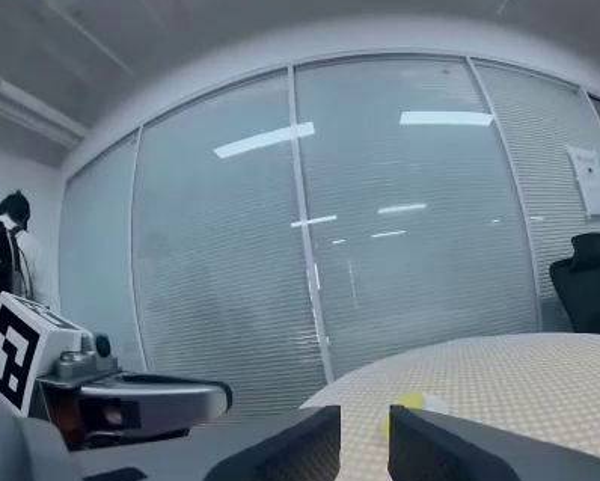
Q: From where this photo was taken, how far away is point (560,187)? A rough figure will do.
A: 73 cm
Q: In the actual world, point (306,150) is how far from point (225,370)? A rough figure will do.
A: 111 cm
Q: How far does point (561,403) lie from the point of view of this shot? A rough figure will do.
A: 15 cm
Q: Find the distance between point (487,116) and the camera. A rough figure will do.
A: 91 cm
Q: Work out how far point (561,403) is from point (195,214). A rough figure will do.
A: 147 cm
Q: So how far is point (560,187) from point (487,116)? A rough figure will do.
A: 55 cm
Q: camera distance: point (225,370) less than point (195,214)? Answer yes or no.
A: Yes
